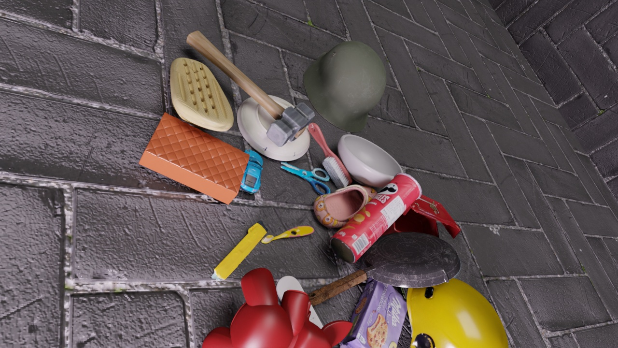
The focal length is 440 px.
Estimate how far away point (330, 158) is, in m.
1.01
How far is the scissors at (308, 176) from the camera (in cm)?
98.7
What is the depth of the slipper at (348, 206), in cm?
98.1
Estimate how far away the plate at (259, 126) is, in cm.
99.6
